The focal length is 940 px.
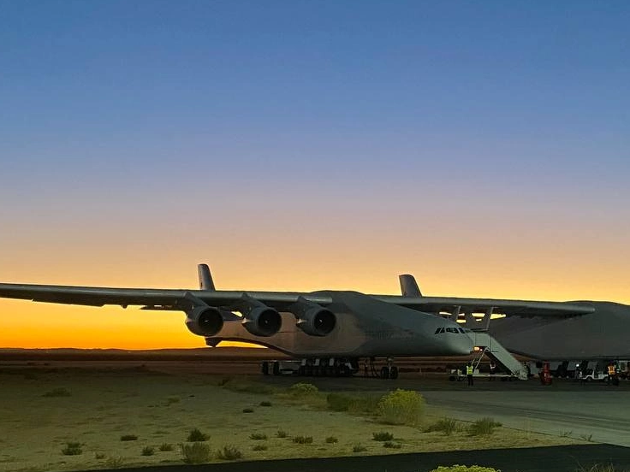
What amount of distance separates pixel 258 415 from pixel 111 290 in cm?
2108

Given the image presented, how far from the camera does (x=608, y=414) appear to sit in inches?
939

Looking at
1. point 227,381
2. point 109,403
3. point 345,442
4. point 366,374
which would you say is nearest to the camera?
point 345,442

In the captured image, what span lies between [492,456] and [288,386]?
84.7ft

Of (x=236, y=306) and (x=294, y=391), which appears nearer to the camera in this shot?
(x=294, y=391)

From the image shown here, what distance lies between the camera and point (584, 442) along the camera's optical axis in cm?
1678

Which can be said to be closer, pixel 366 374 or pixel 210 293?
pixel 210 293

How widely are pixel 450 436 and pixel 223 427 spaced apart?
5.62 meters

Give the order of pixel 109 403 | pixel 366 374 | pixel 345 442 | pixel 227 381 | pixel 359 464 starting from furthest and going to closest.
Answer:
1. pixel 366 374
2. pixel 227 381
3. pixel 109 403
4. pixel 345 442
5. pixel 359 464

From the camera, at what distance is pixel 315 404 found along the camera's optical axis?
2909cm

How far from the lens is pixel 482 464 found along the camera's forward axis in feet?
45.0

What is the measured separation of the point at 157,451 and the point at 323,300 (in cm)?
3238

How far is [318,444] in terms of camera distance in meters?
17.9

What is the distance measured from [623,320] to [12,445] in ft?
112

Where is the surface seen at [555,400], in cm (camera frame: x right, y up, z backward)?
(778, -535, -2995)

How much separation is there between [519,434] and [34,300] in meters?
31.3

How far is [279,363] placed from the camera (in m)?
58.9

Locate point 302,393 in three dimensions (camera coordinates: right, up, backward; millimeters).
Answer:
(-435, -5555, -32943)

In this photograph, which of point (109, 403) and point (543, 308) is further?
point (543, 308)

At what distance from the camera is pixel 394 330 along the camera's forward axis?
45190 millimetres

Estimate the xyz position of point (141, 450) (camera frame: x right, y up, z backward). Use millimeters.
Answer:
(-3103, -3851, -16932)

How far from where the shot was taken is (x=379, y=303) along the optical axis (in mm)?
46491

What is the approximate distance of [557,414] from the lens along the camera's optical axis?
2399 centimetres
